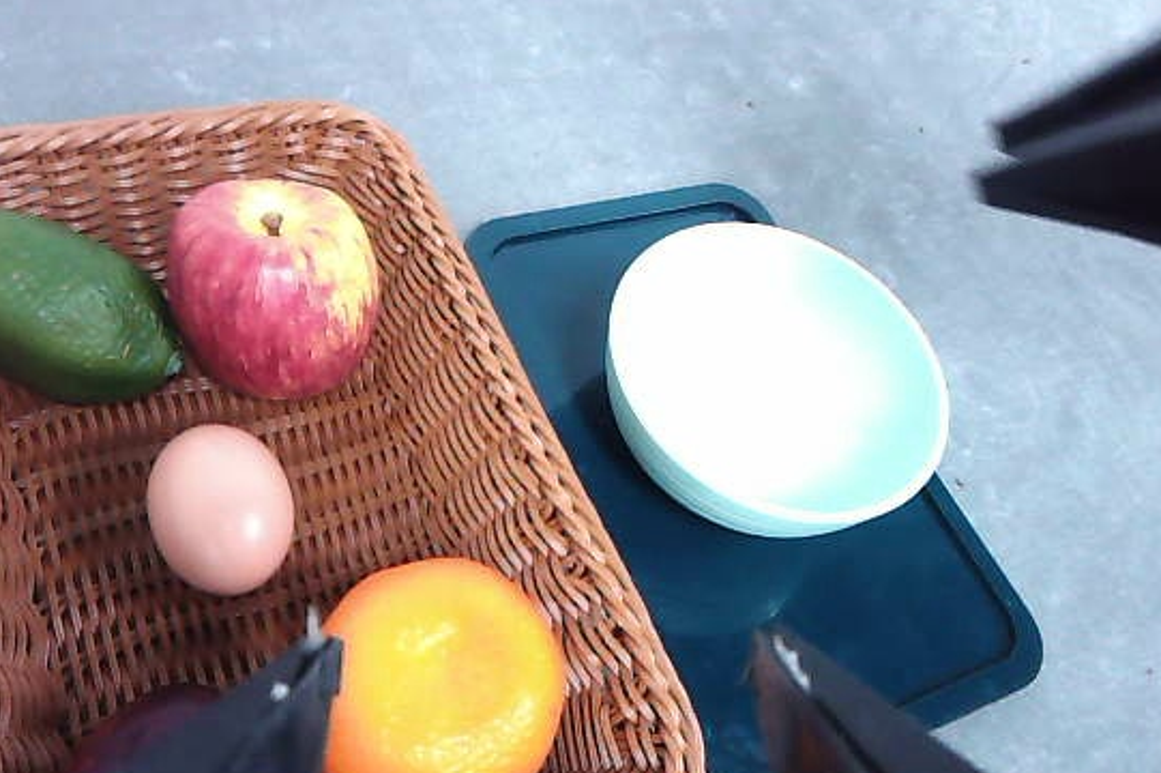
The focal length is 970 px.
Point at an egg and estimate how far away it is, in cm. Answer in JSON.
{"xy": [219, 501], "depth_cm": 30.1}
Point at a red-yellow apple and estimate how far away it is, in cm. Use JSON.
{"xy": [273, 286], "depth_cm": 31.5}
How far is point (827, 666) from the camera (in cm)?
11.4
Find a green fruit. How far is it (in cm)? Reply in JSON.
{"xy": [24, 293], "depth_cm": 30.7}
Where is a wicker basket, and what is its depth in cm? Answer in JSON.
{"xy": [28, 610], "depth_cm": 30.4}
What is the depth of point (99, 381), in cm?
32.4
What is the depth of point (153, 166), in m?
0.361
